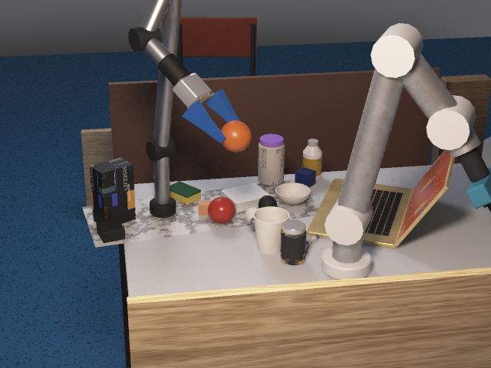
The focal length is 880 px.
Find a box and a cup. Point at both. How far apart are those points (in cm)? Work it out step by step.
Box: at (245, 196), depth ~ 243.8 cm
Cup: at (269, 228), depth ~ 216.3 cm
Gap across the image ~ 9.7 cm
Depth gap = 243.8 - 216.3 = 27.5 cm
Straight-line distance = sqrt(gap across the image**2 + depth gap**2) = sqrt(9.7**2 + 27.5**2) = 29.2 cm
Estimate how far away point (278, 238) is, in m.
2.184
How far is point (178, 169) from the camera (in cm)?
296.3
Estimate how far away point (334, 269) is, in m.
2.092
